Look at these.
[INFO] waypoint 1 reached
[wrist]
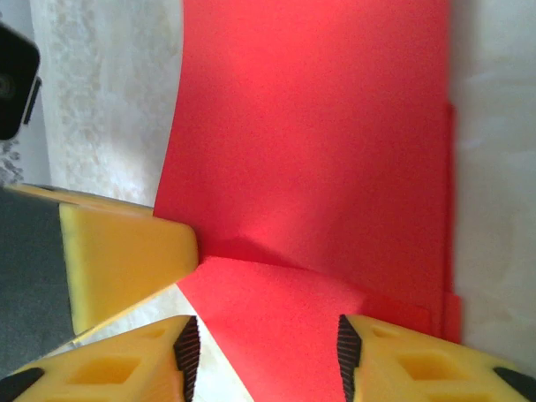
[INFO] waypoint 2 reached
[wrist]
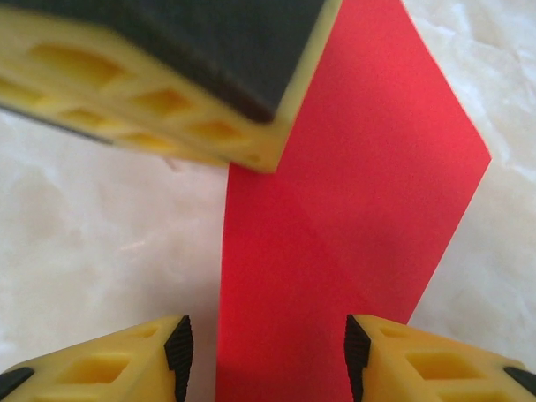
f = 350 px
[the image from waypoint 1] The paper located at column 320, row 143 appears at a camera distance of 10.0 centimeters.
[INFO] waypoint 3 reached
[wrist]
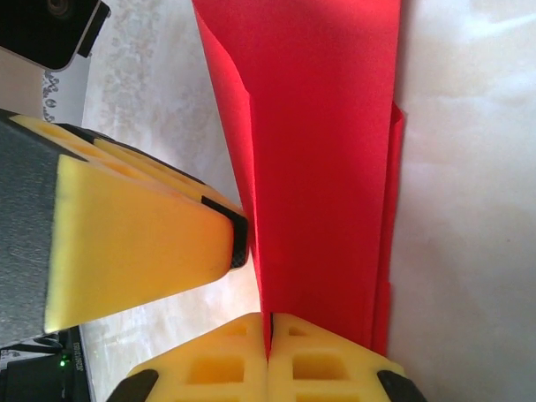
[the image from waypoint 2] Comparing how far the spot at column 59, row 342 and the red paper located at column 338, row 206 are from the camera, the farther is the red paper located at column 338, row 206.
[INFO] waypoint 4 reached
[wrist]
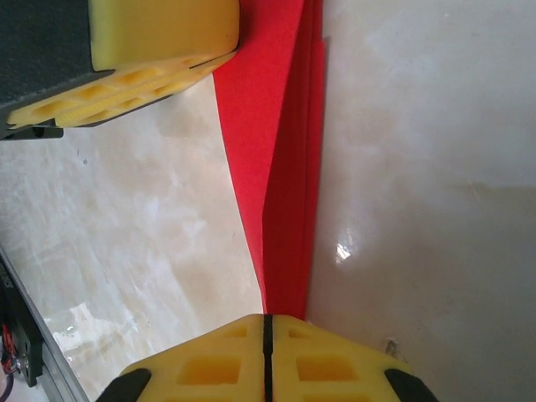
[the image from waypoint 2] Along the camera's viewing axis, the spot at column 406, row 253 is 14.0 centimeters out.
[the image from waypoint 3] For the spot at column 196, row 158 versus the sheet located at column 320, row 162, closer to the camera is the sheet located at column 320, row 162.
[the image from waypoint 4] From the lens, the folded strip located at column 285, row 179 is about 9.1 centimeters away.
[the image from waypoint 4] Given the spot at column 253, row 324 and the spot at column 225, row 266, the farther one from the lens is the spot at column 225, row 266.
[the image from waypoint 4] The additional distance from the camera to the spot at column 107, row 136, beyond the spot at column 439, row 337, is 9.2 centimeters.
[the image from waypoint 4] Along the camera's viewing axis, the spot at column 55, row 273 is 25.8 centimeters out.
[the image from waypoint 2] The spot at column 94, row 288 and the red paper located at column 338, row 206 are 9.1 centimeters apart.
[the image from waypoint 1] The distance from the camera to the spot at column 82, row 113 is 33.2 centimeters.
